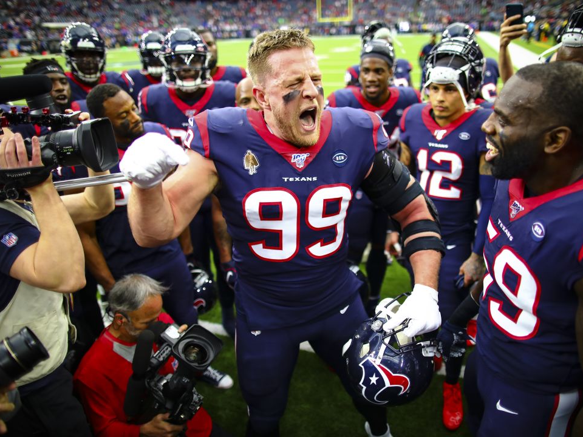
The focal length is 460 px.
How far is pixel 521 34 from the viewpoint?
304cm

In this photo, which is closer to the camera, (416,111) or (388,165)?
(388,165)

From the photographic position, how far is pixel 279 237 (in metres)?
2.08

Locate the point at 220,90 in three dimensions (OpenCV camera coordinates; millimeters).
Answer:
(-738, -1333, 4772)

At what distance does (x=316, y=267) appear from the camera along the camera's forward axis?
2179 millimetres

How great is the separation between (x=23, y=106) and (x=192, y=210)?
2.52ft

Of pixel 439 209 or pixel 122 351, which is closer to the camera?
pixel 122 351

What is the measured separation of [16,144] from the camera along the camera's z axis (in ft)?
5.45

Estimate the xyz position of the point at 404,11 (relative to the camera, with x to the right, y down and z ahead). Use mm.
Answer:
(8551, -15731, 34307)

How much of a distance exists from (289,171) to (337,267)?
1.91 feet

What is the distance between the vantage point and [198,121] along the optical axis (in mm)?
2091

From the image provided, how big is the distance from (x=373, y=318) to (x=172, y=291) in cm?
169

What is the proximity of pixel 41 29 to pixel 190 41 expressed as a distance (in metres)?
7.77

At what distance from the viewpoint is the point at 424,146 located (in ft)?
10.7

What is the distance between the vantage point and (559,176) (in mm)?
1567

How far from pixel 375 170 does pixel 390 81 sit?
2858 mm

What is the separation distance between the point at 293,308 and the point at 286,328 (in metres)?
0.11

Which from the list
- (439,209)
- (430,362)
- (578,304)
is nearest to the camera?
(578,304)

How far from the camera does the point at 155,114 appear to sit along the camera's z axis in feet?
14.9

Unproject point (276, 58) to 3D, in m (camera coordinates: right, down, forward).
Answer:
(-0.07, -0.71, 2.02)

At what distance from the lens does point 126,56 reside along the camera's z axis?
72.2ft

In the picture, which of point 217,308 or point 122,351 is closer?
point 122,351

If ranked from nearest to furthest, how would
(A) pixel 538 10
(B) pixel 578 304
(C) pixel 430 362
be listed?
(B) pixel 578 304 < (C) pixel 430 362 < (A) pixel 538 10
